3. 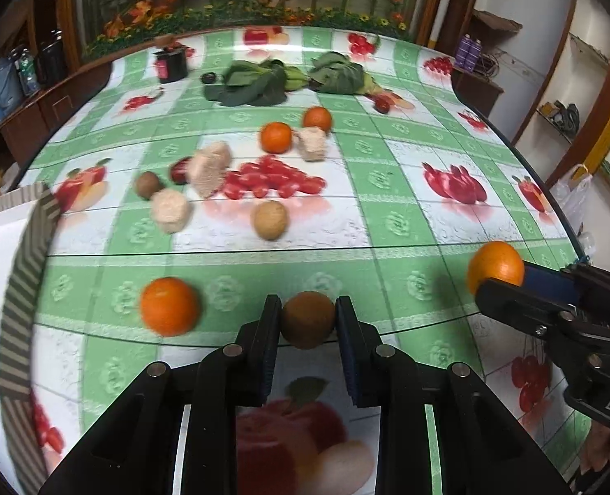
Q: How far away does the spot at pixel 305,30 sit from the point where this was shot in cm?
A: 36.0
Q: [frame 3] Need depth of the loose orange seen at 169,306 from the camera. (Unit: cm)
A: 10.9
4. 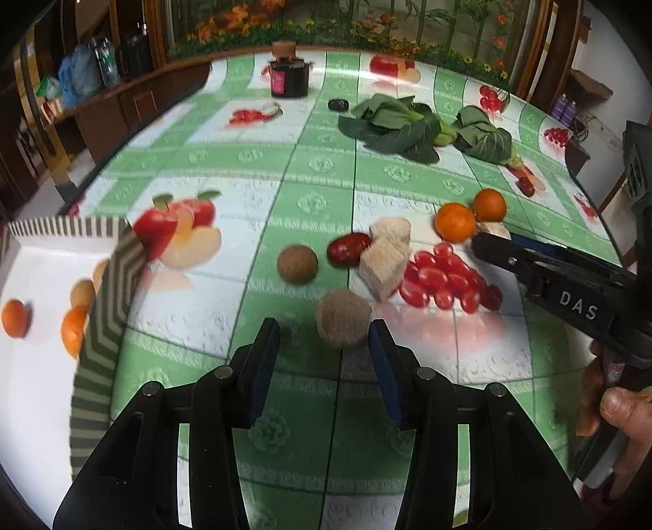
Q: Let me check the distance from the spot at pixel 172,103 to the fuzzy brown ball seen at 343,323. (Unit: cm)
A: 45.1
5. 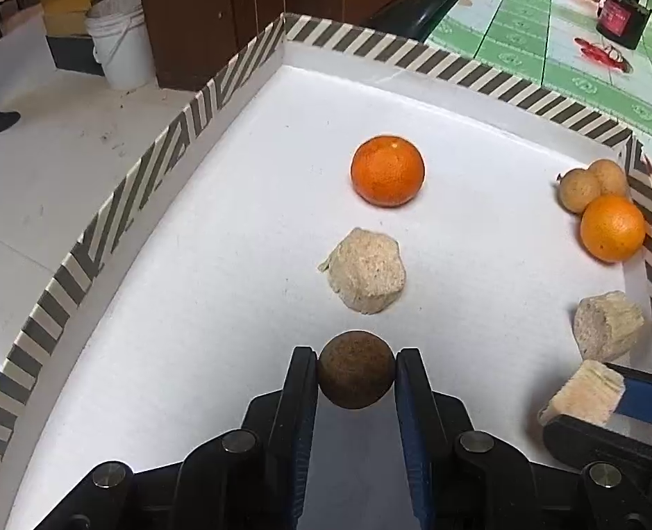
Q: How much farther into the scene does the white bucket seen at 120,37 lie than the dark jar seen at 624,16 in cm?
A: 104.8
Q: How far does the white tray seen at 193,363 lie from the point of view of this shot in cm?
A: 14.5
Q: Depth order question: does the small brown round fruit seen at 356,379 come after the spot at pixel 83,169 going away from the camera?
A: nope
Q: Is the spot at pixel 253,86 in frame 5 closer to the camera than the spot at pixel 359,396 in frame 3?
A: nope
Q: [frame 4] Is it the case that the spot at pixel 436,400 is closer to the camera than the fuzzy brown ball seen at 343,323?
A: yep
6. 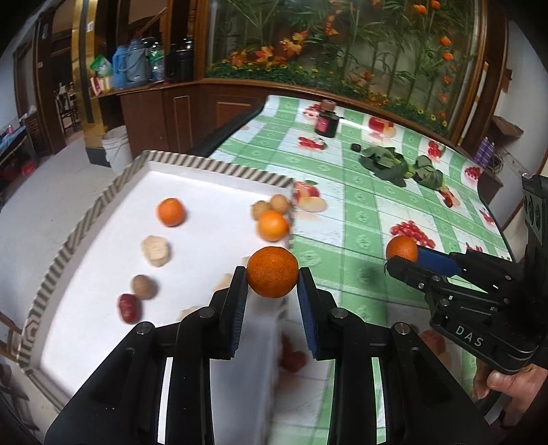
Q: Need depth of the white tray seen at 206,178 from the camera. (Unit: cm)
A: 28.0
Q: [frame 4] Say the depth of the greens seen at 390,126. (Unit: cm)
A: 22.8
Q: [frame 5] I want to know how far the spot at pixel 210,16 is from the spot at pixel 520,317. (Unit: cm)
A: 146.0
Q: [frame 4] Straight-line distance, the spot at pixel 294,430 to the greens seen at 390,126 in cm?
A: 27.2
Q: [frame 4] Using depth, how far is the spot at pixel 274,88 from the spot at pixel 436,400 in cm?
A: 40.1
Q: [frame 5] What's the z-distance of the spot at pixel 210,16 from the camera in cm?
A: 124.1
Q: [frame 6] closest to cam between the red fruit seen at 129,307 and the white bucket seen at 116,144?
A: red fruit
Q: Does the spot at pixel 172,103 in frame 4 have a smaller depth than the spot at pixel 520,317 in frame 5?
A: nope
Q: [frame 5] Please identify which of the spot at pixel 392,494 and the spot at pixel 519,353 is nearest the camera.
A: spot at pixel 392,494
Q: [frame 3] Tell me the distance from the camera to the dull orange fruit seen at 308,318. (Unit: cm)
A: 10.9
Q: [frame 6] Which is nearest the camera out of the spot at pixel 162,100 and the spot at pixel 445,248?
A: spot at pixel 445,248
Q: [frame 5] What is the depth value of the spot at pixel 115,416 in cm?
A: 13.1
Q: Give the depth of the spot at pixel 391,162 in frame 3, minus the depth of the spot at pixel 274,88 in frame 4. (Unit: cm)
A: -6.9
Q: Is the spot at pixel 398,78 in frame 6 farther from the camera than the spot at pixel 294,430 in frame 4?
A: yep
